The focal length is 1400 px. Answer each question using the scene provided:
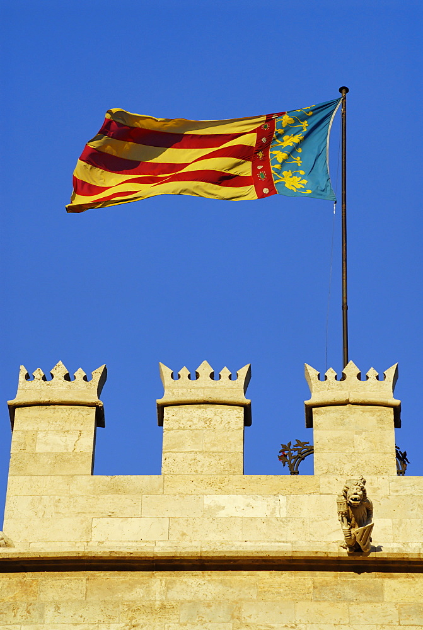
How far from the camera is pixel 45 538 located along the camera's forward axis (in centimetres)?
2161

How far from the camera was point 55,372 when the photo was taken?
23.2m

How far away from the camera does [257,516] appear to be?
21609 mm

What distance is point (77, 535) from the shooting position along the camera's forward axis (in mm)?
21609

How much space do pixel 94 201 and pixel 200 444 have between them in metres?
6.83

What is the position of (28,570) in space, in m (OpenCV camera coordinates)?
(-2.74, 3.83, 21.02)

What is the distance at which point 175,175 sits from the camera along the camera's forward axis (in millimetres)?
27453

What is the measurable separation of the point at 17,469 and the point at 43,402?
46.9 inches

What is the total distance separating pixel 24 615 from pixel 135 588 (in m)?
1.67

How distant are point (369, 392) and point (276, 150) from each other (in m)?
6.92

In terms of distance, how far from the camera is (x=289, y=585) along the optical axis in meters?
20.7

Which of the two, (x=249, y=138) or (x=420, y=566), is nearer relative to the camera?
(x=420, y=566)

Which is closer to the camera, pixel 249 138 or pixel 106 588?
pixel 106 588

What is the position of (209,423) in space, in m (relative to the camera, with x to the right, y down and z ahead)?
(-0.03, 1.74, 22.48)

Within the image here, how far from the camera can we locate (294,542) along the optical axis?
21.3 m

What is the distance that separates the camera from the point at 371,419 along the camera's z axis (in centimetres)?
2238

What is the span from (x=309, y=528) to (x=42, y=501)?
13.7 feet

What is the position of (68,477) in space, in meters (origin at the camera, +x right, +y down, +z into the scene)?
(-2.26, 2.57, 22.16)

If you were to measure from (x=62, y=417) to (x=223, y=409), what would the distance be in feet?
8.58

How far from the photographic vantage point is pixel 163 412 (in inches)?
894

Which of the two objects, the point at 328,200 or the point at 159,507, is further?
the point at 328,200
